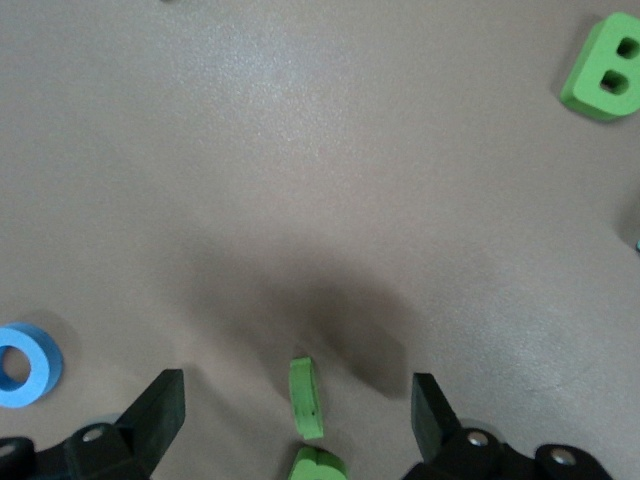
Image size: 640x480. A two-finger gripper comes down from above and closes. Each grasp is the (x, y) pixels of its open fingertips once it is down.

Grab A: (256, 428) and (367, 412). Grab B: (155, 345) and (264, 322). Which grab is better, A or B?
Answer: A

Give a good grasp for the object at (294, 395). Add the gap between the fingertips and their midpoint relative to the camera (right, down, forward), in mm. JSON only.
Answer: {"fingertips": [[267, 395], [346, 387]], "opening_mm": 31, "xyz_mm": [-6, 58, 152]}

